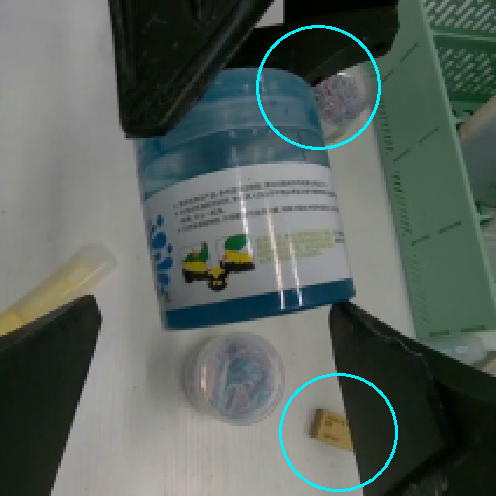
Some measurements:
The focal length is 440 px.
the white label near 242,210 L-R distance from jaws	1 cm to the right
